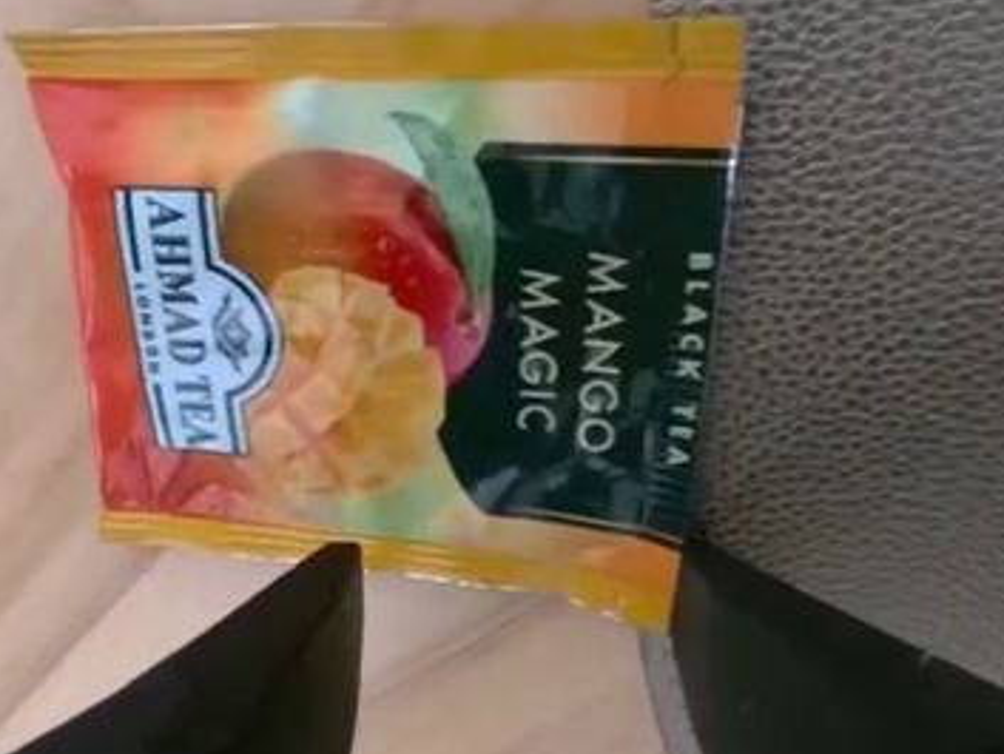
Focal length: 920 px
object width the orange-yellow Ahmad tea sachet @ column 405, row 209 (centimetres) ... 7.3
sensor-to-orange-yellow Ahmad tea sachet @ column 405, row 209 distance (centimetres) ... 9.5
